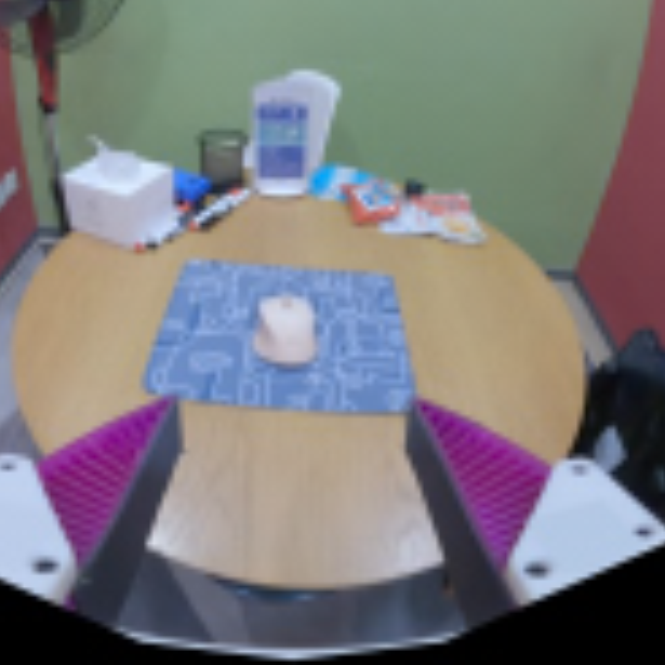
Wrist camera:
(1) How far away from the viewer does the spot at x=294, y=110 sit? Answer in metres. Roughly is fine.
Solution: Maybe 0.73 metres.
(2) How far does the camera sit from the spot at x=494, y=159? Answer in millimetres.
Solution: Approximately 1608 millimetres.
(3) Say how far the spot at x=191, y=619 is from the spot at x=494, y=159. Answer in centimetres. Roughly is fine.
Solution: Somewhere around 175 centimetres.
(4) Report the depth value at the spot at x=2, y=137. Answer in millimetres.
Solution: Estimated at 1323 millimetres.
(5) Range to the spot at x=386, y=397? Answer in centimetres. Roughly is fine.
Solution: Looks like 52 centimetres.
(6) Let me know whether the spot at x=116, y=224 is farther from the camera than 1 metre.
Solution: no
